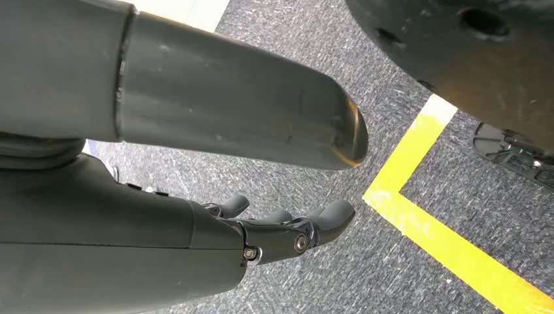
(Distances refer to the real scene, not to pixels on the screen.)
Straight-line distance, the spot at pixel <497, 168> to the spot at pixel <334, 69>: 0.547 m.
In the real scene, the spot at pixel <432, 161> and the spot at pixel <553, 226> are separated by 0.235 m, point to point.
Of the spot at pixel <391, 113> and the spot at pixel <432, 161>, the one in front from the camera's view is the spot at pixel <432, 161>.
